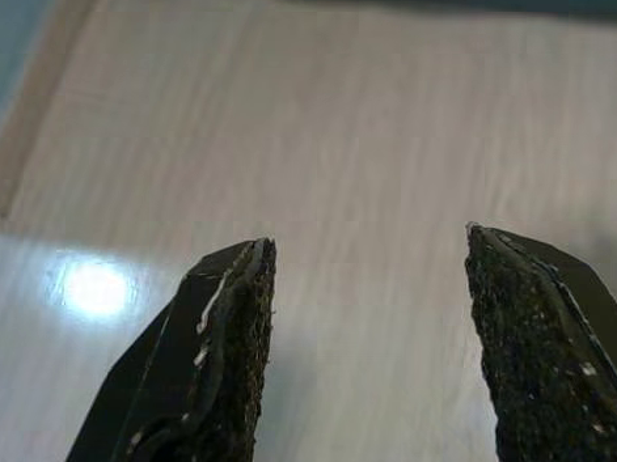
From the camera's viewpoint, the farther of point x=430, y=219 and point x=186, y=357 is point x=430, y=219.
The distance between the lens and point x=190, y=224 is 0.763 metres.
Measured from the camera, point x=554, y=412 is 0.071 metres away.
